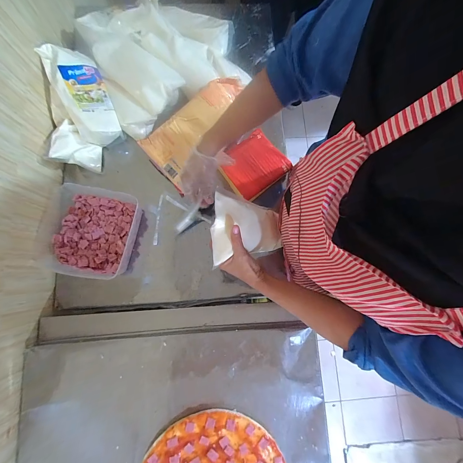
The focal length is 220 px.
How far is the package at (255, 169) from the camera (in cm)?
56.2
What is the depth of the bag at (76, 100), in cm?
55.8
